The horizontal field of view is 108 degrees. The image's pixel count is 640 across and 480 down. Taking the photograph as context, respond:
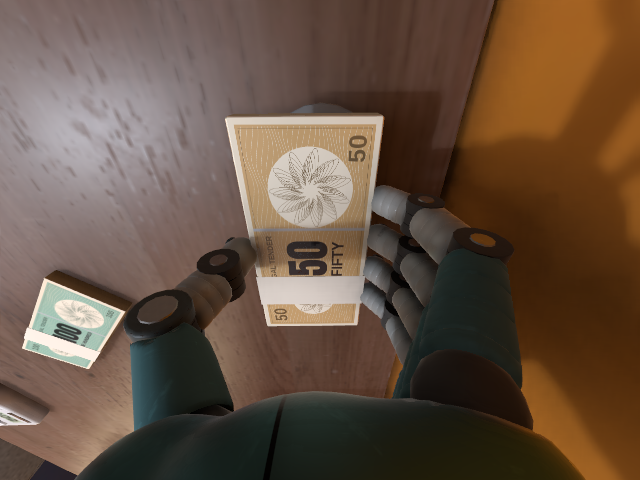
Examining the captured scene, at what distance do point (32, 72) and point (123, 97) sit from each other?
4.8 cm

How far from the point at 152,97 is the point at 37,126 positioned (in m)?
0.08

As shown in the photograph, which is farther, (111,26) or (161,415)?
(111,26)

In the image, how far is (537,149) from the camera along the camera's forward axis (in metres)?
0.10

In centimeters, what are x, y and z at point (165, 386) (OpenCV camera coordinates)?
(-4.4, 4.2, 6.7)

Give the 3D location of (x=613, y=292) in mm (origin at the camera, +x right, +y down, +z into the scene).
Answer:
(95, 17, 76)

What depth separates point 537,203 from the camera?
0.10 m

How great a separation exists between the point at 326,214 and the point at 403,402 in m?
0.10

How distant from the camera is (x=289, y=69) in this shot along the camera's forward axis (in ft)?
0.44

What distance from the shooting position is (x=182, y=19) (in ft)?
0.40

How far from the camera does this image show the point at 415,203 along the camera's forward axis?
0.10 meters

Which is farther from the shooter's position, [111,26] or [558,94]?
[111,26]

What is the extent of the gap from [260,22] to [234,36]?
1.6cm

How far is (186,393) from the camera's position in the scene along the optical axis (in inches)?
2.58

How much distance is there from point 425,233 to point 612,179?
58 mm

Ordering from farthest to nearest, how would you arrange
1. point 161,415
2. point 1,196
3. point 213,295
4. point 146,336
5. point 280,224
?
1. point 1,196
2. point 280,224
3. point 213,295
4. point 146,336
5. point 161,415

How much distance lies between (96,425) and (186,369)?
1.842ft

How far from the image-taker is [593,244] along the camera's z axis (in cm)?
8.2

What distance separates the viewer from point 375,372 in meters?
0.32

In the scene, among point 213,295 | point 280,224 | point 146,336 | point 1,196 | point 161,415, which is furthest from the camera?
point 1,196

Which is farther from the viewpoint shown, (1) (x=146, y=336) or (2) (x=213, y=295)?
(2) (x=213, y=295)

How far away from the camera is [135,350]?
0.08 m

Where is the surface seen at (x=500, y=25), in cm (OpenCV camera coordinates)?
(9.3, -11.0, 12.1)
